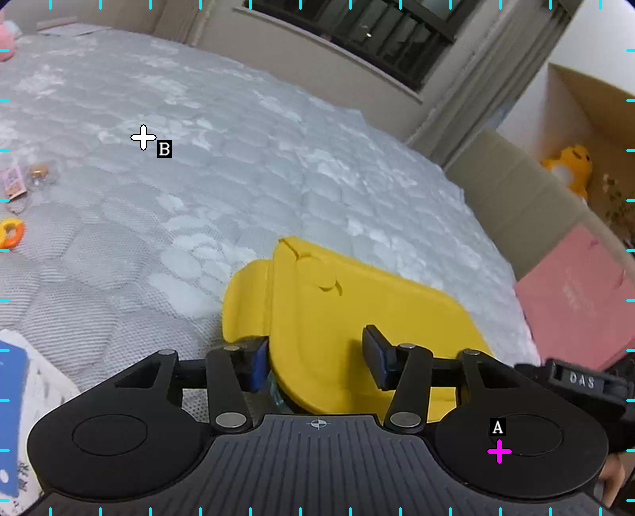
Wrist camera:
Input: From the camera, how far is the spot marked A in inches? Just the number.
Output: 1.7
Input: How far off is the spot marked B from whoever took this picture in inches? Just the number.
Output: 12.8
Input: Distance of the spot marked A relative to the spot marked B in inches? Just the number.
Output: 17.5
